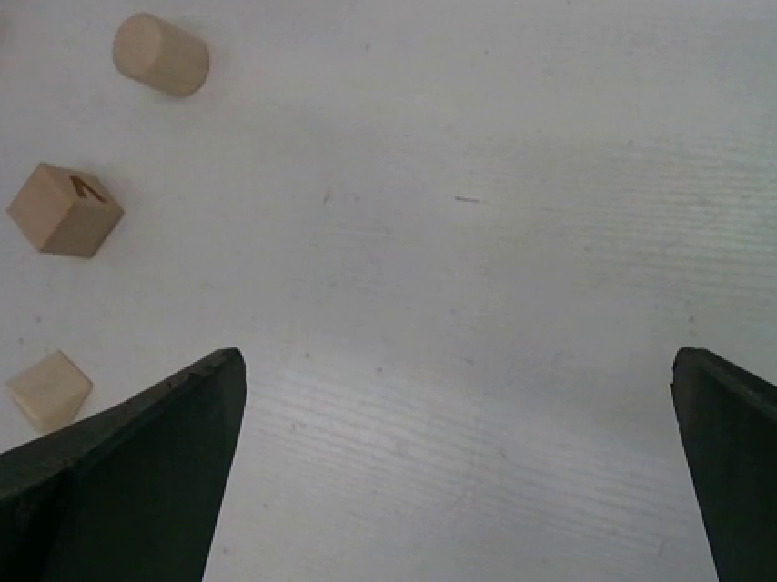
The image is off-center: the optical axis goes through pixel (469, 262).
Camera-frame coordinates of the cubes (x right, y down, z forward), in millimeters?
(-194, 59, 327)

